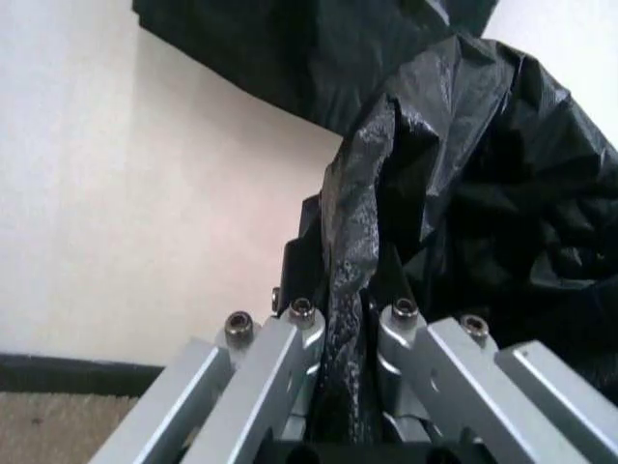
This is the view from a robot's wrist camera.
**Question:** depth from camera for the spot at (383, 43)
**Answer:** Somewhere near 10.9 inches.

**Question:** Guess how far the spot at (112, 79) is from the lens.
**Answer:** Looks like 10.8 inches.

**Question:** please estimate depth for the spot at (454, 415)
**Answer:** 2.8 inches from the camera.

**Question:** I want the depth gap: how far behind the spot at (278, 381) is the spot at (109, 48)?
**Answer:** Looks like 7.6 inches.

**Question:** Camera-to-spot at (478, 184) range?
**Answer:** Around 6.0 inches.

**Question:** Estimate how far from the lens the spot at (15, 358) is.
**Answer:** Looks like 15.6 inches.

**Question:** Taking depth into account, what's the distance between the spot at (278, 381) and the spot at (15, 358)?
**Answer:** Estimated: 19.6 inches.

